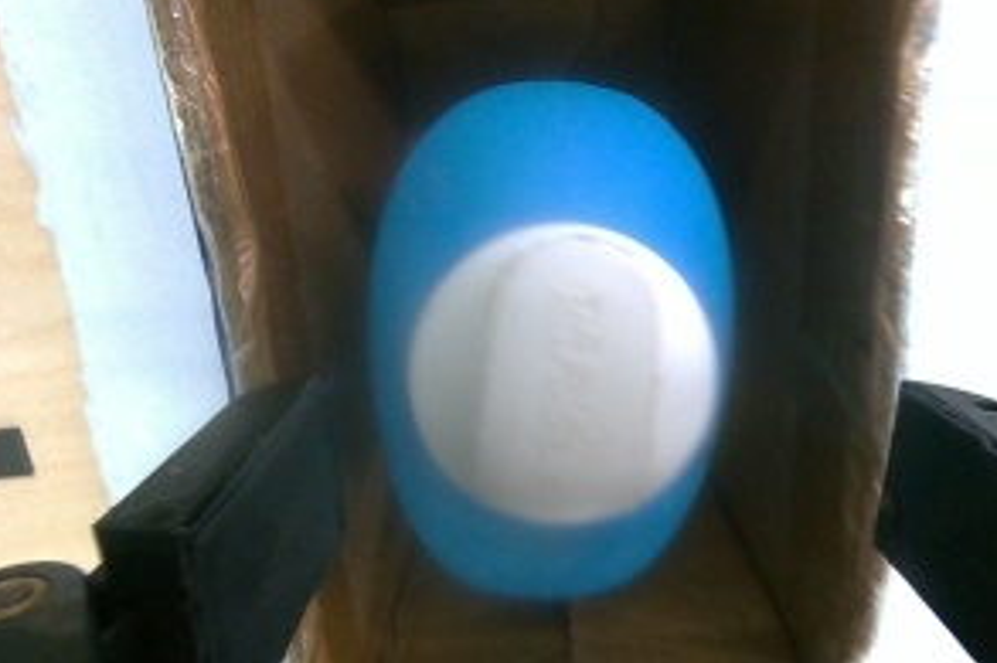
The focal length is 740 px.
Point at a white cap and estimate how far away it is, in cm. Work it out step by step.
Position in the image: (566, 348)
Opposite edges: (455, 481), (669, 267)
Size in pixels = √((669 − 455)² + (481 − 267)²) = 303 px
Real size ≈ 4.5 cm
Distance from the camera = focal length × real size / size in pixels = 740 × 4.5 / 303 = 11.0 cm
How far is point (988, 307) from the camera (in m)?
0.269
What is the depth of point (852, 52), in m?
0.110
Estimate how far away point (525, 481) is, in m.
0.111
